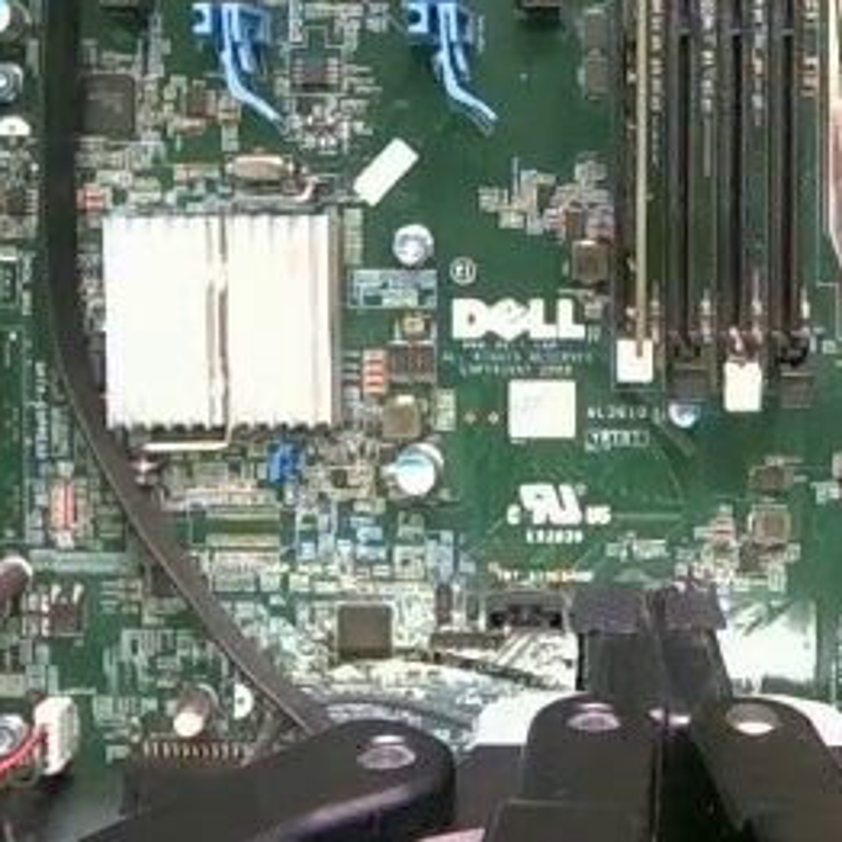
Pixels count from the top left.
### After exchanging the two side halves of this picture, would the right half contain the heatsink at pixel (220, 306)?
yes

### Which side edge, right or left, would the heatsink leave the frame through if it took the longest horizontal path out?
right

